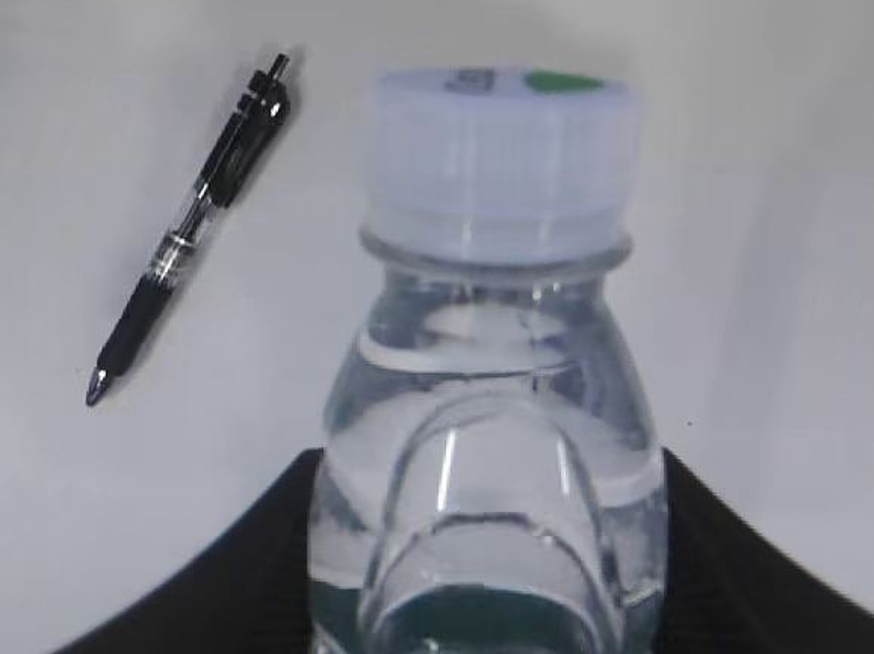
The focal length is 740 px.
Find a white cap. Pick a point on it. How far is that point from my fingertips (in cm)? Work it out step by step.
Where the fingertips would meet: pixel (479, 469), depth ≈ 12.1 cm
White cap: pixel (499, 165), depth ≈ 27.5 cm
Forward = object depth - fingertip depth = 27.5 - 12.1 = 15.4 cm
Right of the fingertips ≈ 0.6 cm
Down from the fingertips ≈ -8.1 cm
Distance = √(forward² + right² + down²) = √(15.4² + 0.6² + (-8.1)²) = 17.4 cm
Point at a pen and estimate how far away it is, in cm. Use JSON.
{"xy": [260, 115], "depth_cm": 26.0}
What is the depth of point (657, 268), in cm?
28.0
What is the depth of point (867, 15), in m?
0.267
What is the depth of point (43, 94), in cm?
26.6
